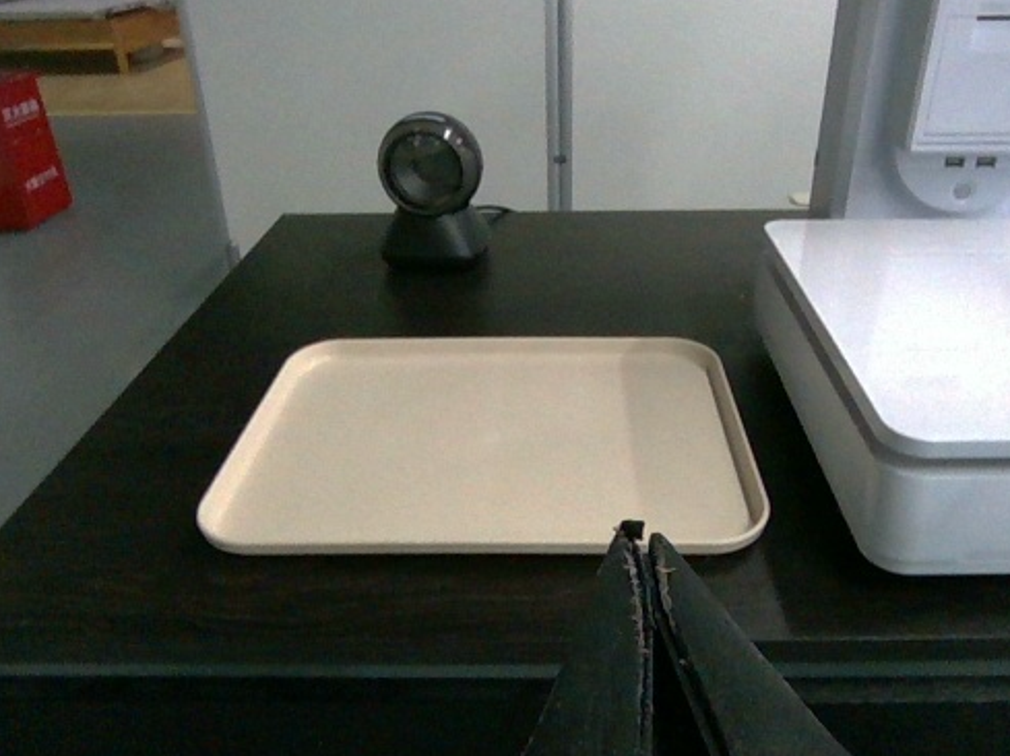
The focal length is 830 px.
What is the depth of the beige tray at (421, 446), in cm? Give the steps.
True span ≈ 29.8 cm
Opposite edges: (236, 446), (746, 446)
Span in pixels = 746 − 236 = 510 px
Depth = focal length × true span / span in pixels = 830 × 29.8 / 510 = 48.5 cm
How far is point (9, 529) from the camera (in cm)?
44.3
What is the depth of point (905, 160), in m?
0.628
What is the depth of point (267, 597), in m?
0.399
